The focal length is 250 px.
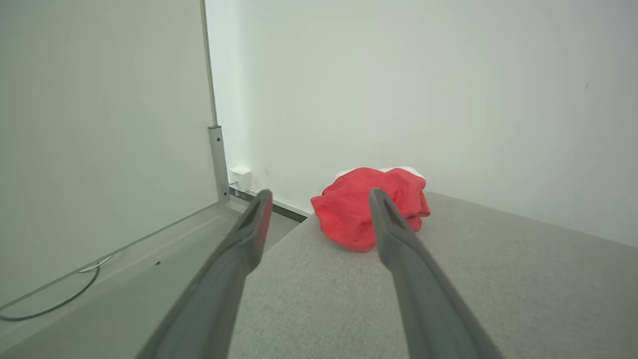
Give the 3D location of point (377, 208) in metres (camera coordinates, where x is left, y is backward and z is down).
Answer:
(-0.025, -0.101, 0.014)

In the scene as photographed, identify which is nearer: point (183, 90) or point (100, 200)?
point (100, 200)

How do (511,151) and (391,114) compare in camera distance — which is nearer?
(511,151)

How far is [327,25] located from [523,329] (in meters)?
0.755

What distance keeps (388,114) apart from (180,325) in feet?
2.257

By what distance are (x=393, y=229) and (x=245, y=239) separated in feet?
0.172

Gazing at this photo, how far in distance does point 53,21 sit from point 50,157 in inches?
11.33

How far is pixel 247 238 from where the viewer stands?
80mm

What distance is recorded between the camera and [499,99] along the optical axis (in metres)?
0.535

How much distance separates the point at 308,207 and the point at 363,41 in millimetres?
581

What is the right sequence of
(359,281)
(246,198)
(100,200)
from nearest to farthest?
1. (359,281)
2. (100,200)
3. (246,198)

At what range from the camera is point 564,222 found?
20.95 inches

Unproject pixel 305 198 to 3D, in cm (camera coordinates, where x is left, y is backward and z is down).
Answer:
(4.4, -92.2, 9.6)

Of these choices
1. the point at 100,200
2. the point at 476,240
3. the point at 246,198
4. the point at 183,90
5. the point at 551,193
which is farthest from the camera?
the point at 246,198

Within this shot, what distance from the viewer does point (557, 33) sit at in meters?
0.453

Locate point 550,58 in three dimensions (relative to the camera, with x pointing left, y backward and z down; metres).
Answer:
(-0.476, -0.470, -0.235)

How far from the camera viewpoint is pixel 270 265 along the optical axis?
13.16 inches

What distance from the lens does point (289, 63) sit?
2.572 feet

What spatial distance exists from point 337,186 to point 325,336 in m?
0.211

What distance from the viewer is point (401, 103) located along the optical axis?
64.5 centimetres

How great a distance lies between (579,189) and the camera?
502mm

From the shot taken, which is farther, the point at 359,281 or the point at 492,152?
the point at 492,152

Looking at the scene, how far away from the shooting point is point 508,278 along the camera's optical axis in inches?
11.36
